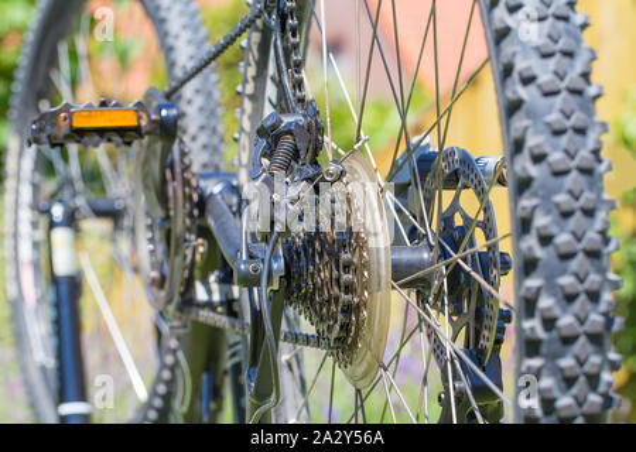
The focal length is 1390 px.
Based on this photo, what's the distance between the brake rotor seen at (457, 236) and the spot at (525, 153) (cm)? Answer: around 18.8 centimetres
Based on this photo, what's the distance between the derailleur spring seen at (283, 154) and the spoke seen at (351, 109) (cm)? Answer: around 9.3 centimetres
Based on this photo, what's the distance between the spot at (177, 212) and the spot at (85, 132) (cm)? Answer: around 11.0 centimetres
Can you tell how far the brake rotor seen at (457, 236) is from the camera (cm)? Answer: around 97.5 centimetres
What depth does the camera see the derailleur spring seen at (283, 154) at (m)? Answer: around 0.996 metres
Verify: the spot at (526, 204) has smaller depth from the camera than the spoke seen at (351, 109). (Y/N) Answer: Y
